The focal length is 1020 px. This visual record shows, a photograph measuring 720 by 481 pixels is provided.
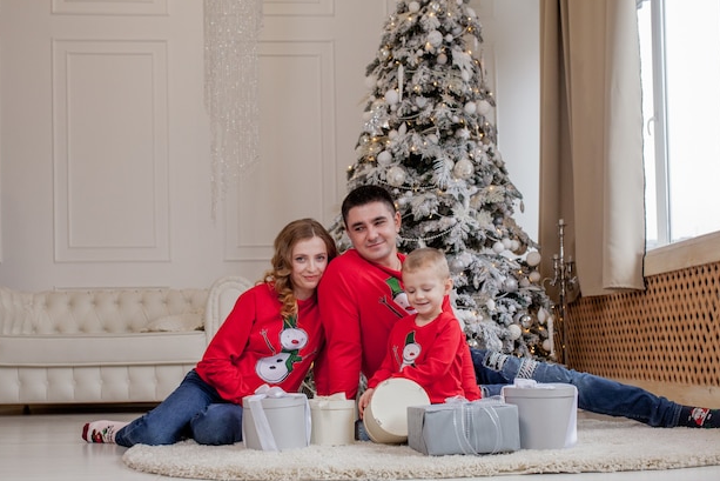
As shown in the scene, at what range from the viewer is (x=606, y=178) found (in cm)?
484

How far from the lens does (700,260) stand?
413 cm

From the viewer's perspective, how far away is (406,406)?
3.01 metres

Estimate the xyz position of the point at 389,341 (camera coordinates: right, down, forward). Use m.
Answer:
(0.09, 0.32, 3.27)

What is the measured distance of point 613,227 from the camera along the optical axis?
4.77 meters

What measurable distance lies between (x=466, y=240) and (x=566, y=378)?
6.28 ft

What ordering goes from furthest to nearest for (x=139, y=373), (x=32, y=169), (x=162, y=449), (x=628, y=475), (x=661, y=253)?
(x=32, y=169) → (x=139, y=373) → (x=661, y=253) → (x=162, y=449) → (x=628, y=475)

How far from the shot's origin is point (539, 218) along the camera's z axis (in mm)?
5981

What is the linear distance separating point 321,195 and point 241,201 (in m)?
0.53

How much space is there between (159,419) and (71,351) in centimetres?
233

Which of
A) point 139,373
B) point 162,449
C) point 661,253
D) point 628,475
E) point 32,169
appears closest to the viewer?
point 628,475

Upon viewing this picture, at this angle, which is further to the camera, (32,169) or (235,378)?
(32,169)

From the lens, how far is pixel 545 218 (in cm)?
587

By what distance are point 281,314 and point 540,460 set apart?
3.69 feet

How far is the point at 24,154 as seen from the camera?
676 cm

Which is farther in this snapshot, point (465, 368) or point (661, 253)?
point (661, 253)

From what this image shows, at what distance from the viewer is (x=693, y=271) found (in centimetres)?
424

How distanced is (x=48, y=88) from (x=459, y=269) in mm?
3277

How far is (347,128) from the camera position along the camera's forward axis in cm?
685

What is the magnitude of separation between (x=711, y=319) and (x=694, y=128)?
1.04 m

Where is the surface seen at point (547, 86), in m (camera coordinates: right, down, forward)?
(1.08, -0.88, 5.88)

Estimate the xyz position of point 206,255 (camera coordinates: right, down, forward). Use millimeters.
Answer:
(-1020, 101, 6785)
